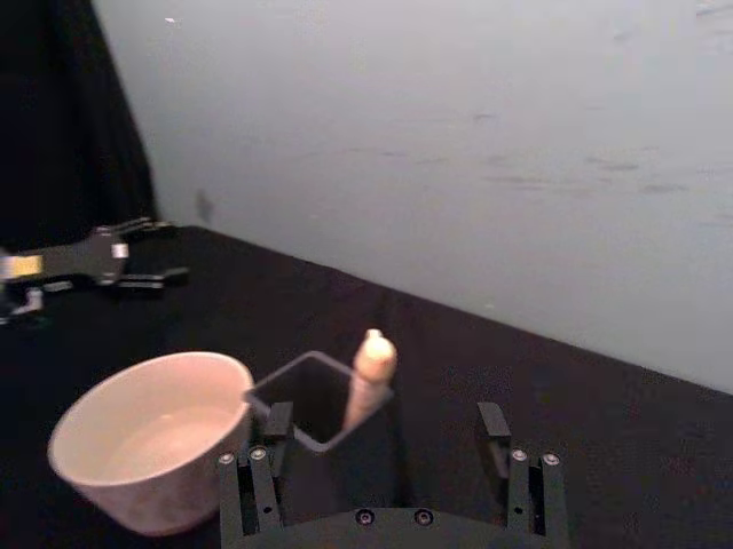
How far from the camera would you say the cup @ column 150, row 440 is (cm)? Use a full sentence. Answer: The distance between the camera and the cup @ column 150, row 440 comes out to 35.7 centimeters.
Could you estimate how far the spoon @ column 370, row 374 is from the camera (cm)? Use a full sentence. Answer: The depth of the spoon @ column 370, row 374 is 20.9 centimeters.
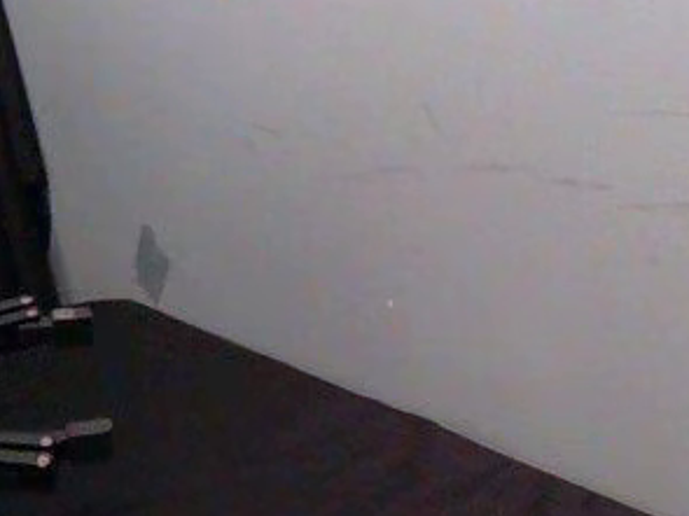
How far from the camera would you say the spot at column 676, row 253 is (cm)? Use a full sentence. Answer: The distance between the camera and the spot at column 676, row 253 comes out to 44.4 centimeters.
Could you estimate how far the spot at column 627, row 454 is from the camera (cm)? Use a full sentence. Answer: The depth of the spot at column 627, row 454 is 49.5 centimeters.
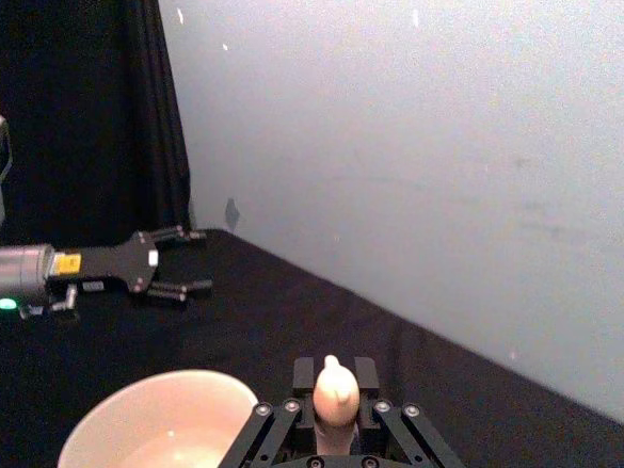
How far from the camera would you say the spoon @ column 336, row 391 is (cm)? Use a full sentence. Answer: The distance between the camera and the spoon @ column 336, row 391 comes out to 13.8 centimeters.
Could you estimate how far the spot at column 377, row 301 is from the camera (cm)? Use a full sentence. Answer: The depth of the spot at column 377, row 301 is 60.0 centimeters.
